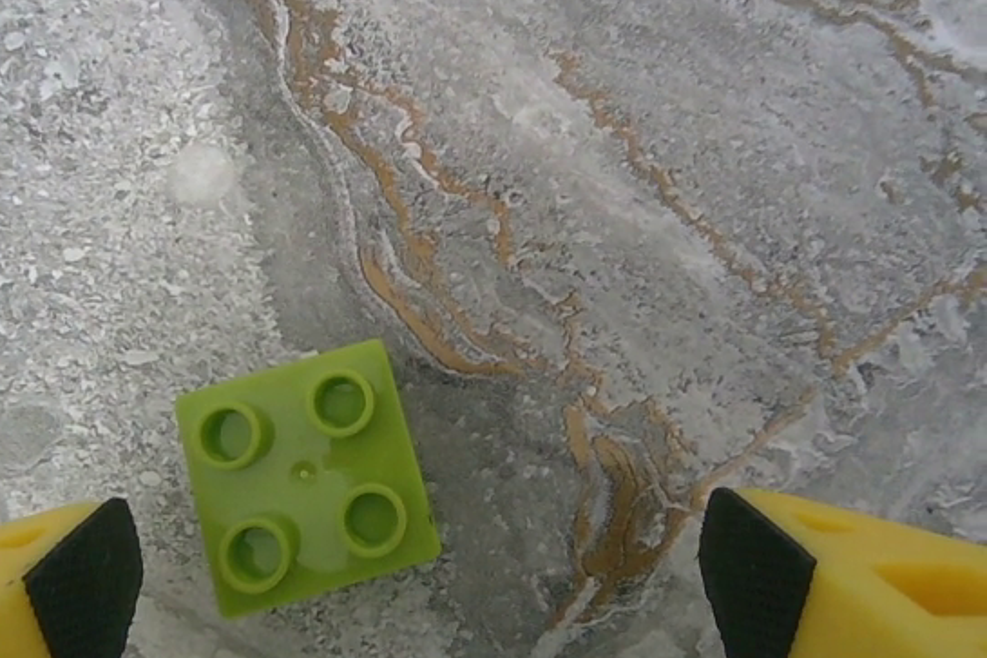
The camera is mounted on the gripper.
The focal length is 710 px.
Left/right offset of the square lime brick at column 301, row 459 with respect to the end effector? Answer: Estimate: 0.6 inches left.
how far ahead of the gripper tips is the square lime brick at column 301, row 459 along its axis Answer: 0.3 inches from the fingertips.
